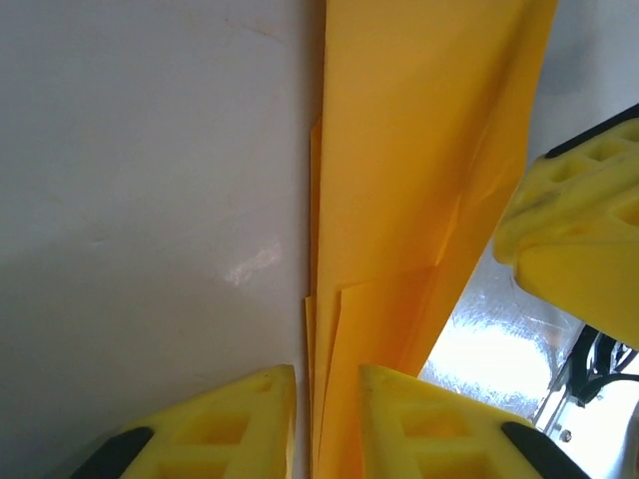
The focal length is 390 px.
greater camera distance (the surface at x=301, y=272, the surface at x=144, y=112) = The surface at x=301, y=272.
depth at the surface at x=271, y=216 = 3.6in.
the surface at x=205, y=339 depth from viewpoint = 3.3in.
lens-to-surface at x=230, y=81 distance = 3.1in.
